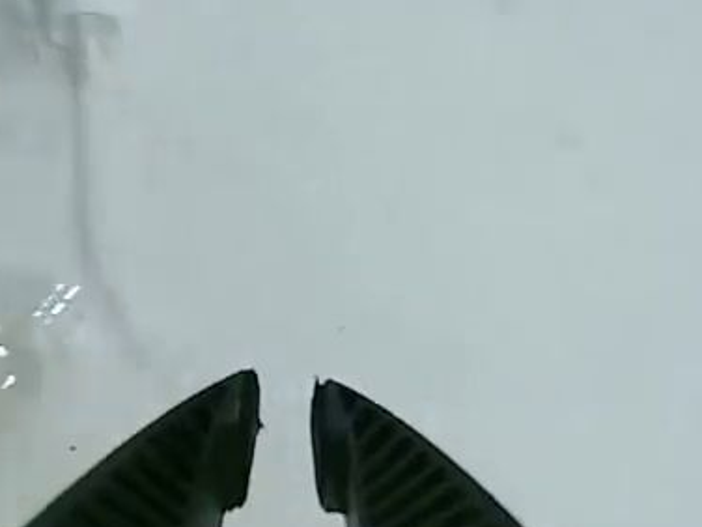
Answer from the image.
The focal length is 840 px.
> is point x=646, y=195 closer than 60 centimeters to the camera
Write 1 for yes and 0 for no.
1
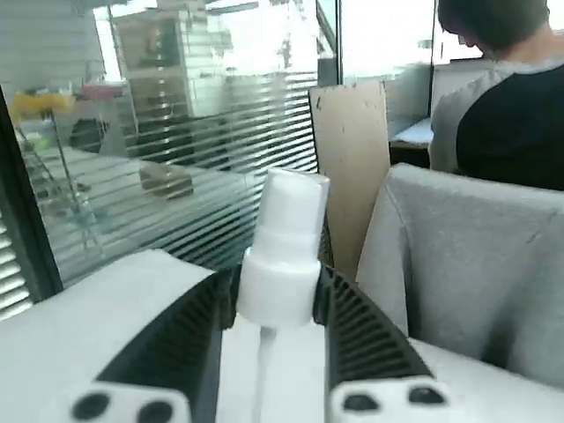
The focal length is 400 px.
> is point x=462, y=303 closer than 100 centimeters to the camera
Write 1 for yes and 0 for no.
1
